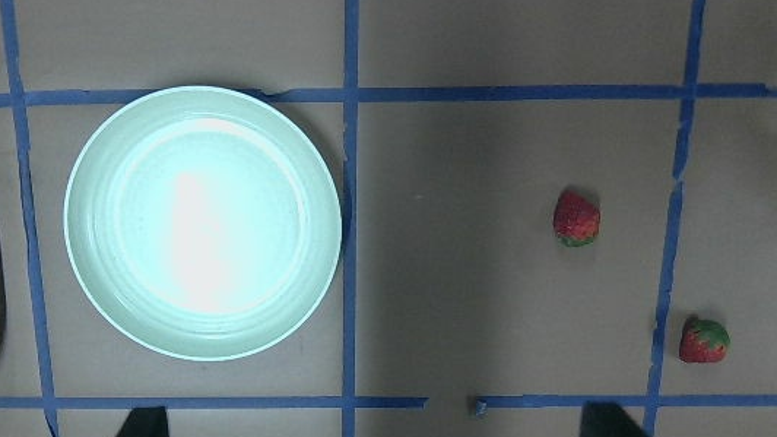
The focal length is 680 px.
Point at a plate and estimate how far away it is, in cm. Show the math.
Location: (203, 215)
Endpoints: (64, 223), (341, 223)
Size in the image = 341 - 64 = 277 px
Real size ~ 19.5 cm
Depth = focal length * real size / size in the image = 680 * 19.5 / 277 = 47.9 cm
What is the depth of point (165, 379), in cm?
53.3
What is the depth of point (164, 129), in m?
0.479
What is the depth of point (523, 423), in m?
0.539
